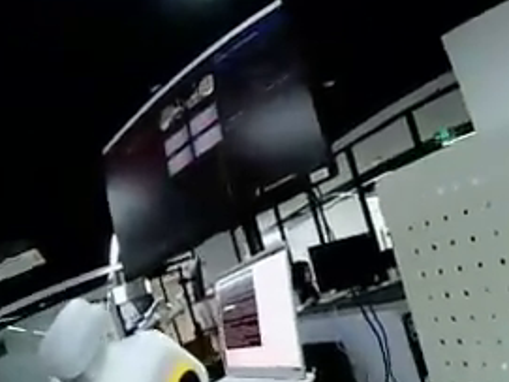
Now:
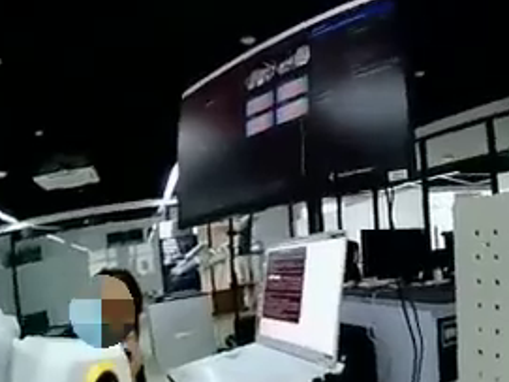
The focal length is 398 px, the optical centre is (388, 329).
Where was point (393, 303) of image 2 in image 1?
[353, 311]
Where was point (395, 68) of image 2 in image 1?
[296, 75]
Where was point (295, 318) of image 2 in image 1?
[257, 341]
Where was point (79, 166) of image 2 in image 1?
[22, 251]
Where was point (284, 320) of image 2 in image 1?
[247, 346]
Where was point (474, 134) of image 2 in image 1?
[396, 130]
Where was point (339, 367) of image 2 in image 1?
[309, 377]
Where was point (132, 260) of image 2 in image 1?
hidden
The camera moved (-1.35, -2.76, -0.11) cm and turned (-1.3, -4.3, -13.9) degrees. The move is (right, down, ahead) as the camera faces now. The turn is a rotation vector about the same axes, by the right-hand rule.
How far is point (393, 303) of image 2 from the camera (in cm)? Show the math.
Same point in image 1: (353, 311)
Lens distortion: small
With the camera's turn undone = (353, 311) rotated by (1.3, 4.3, 13.9) degrees = (389, 298)
Disparity in y = 298 - 303 = -5 px, too small to triangulate
Estimated depth ≈ 252.4 cm
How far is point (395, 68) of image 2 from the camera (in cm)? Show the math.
Same point in image 1: (296, 75)
Lens distortion: too large to triangulate
Estimated depth ≈ 50.8 cm
